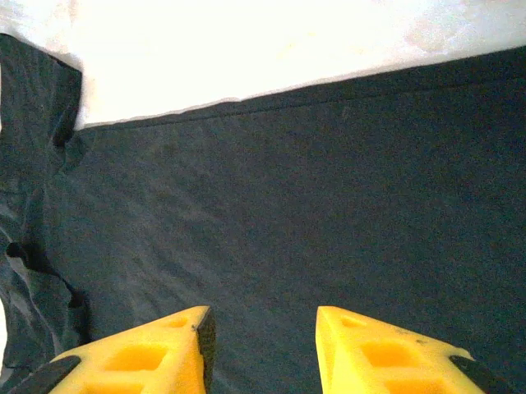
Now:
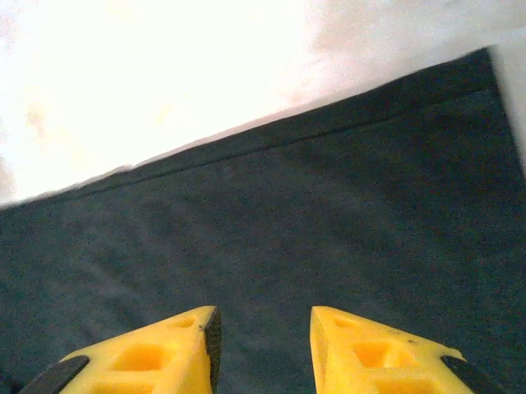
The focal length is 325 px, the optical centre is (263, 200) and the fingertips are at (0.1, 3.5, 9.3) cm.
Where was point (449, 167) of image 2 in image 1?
out of view
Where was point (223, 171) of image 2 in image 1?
[342, 111]
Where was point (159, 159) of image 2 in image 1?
[272, 94]
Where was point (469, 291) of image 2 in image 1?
out of view
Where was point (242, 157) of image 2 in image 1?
[367, 99]
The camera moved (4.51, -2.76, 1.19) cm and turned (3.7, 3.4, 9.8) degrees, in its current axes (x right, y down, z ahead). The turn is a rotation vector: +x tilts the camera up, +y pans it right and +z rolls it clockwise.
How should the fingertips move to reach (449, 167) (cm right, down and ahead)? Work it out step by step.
In image 1: out of view, so can't triangulate
Depth by eye ≈ 12.2 cm
Right of the camera = (x - centre x) · depth / focal length = (449 - 263) · 12.2 / 325 = 7.0 cm
Down from the camera = (y - centre y) · depth / focal length = (167 - 200) · 12.2 / 325 = -1.2 cm
From the fingertips = (right, down, depth) - fingertips = (7.0, -1.2, 12.2) - (0.1, 3.5, 9.3) = (6.9, -4.7, 2.9) cm
Would the fingertips close on that exact spot? no
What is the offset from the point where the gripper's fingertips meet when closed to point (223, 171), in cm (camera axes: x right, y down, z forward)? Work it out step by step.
In image 1: (342, 111)
Lens distortion: small
With the camera's turn undone = (342, 111) rotated by (-3.7, -3.4, -9.8) degrees = (307, 124)
Disparity in x = 307 - 223 = 84 px
Pixels from centre = 307 - 263 = 44 px
Depth = (focal length · move right - pixels from centre · move ahead) / disparity = (325 · 4.51 - 44 · 1.19) / 84 = (1465.75 - 52.36) / 84 = 1413.39 / 84 = 16.8 cm
Right of the camera = (x - centre x) · depth / focal length = (223 - 263) · 16.8 / 325 = -2.1 cm
Down from the camera = (y - centre y) · depth / focal length = (171 - 200) · 16.8 / 325 = -1.5 cm
From the fingertips = (right, down, depth) - fingertips = (-2.1, -1.5, 16.8) - (0.1, 3.5, 9.3) = (-2.2, -5.0, 7.5) cm
Would the fingertips close on that exact spot? no
